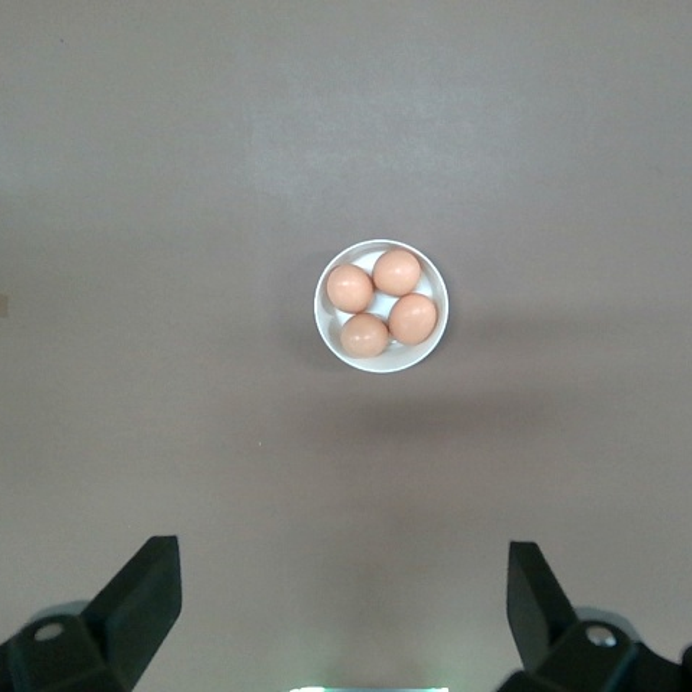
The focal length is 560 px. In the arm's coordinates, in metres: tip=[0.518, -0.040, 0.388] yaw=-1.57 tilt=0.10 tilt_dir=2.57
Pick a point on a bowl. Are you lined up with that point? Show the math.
Bowl: at (400, 356)
Going straight down, the gripper lands at: (391, 336)
Error right in the picture ≈ 0.007 m
Error up in the picture ≈ -0.020 m
Picture right, in the arm's axes = (cos(yaw), sin(yaw)) = (cos(-1.57), sin(-1.57)) = (0.001, -1.000)
Picture up, in the arm's axes = (-sin(yaw), cos(yaw)) = (1.000, 0.001)
Move = error right * picture right + error up * picture up = 0.007 * (0.001, -1.000) + (-0.020) * (1.000, 0.001) = (-0.020, -0.007) m
Goal = tip + move = (0.518, -0.040) + (-0.020, -0.007) = (0.498, -0.047) m
Length of the move = sqrt((-0.020)^2 + (-0.007)^2) = 0.021 m
Lined up (within 0.02 m)? 0.021 >= 0.02, so no
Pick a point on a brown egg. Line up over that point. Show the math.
Brown egg: at (413, 317)
Going straight down, the gripper lands at: (391, 336)
Error right in the picture ≈ 0.019 m
Error up in the picture ≈ 0.019 m
Picture right, in the arm's axes = (cos(yaw), sin(yaw)) = (cos(-1.57), sin(-1.57)) = (0.001, -1.000)
Picture up, in the arm's axes = (-sin(yaw), cos(yaw)) = (1.000, 0.001)
Move = error right * picture right + error up * picture up = 0.019 * (0.001, -1.000) + 0.019 * (1.000, 0.001) = (0.019, -0.019) m
Goal = tip + move = (0.518, -0.040) + (0.019, -0.019) = (0.537, -0.059) m
Length of the move = sqrt(0.019^2 + (-0.019)^2) = 0.027 m
Already lined up (within 0.02 m)? 0.027 >= 0.02, so no
